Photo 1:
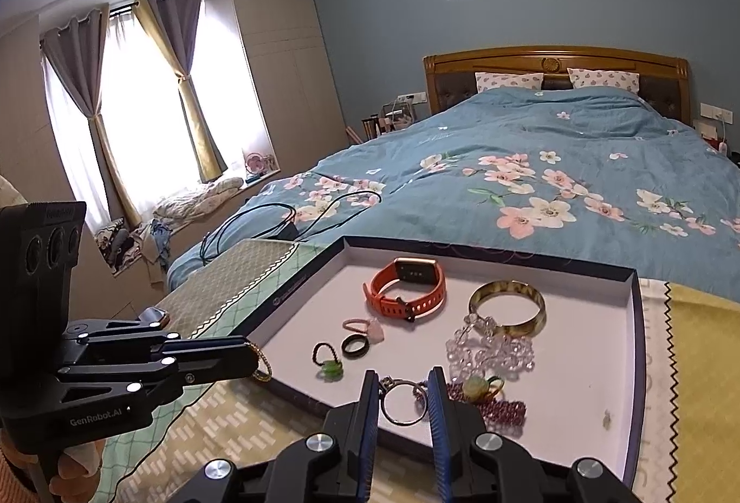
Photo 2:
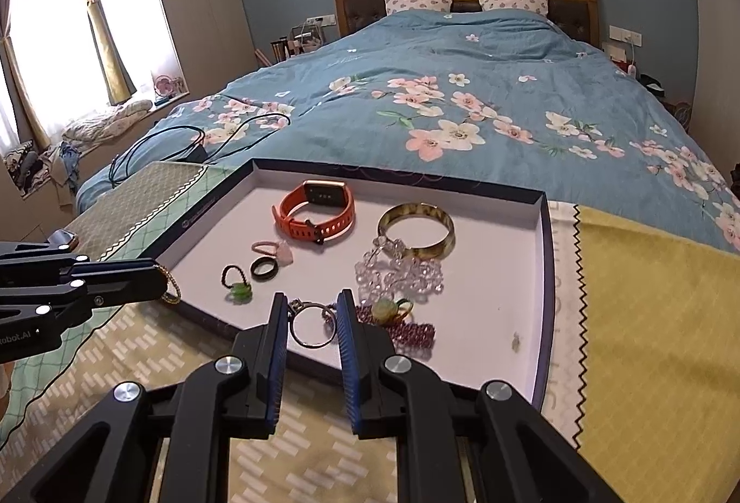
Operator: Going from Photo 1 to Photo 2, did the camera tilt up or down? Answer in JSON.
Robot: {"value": "down"}
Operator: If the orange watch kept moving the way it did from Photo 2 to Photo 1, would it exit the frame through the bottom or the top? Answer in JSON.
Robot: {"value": "the bottom"}
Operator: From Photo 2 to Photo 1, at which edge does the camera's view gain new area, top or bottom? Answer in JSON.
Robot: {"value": "top"}
